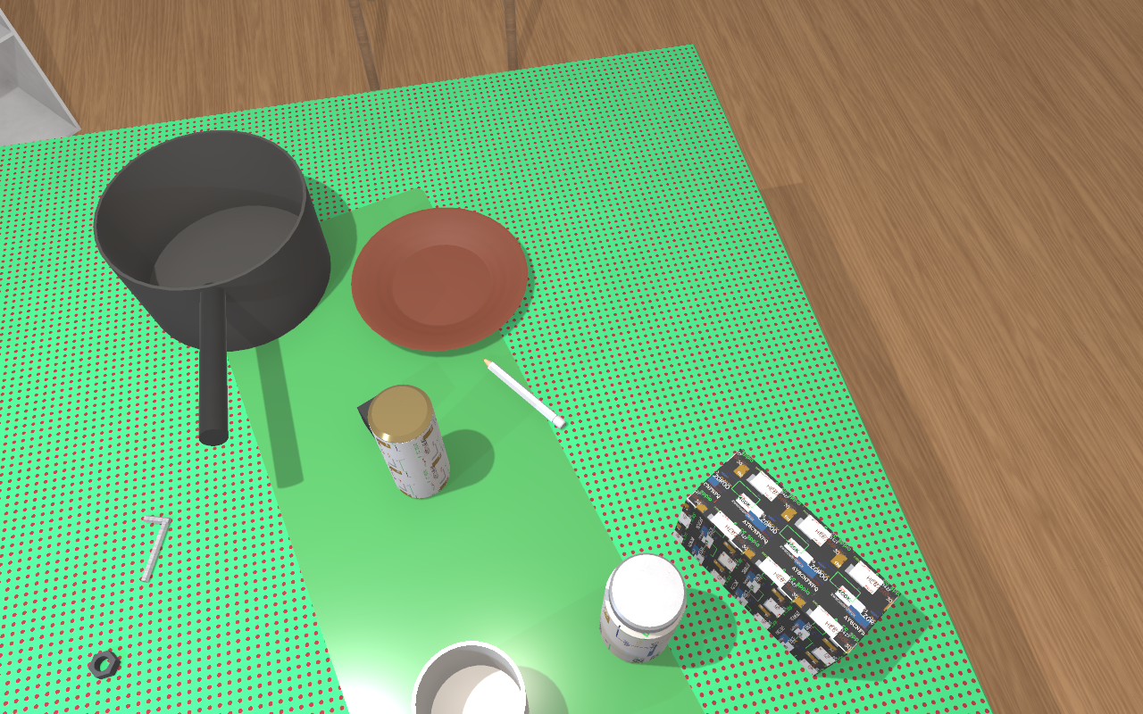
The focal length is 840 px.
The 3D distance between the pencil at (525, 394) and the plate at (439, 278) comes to 6.8in.
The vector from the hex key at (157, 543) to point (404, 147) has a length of 20.4in.
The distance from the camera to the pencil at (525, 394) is 32.6in.
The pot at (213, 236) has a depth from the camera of 36.5in.
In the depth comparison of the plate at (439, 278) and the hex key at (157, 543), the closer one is the hex key.
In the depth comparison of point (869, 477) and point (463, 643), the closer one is point (463, 643).
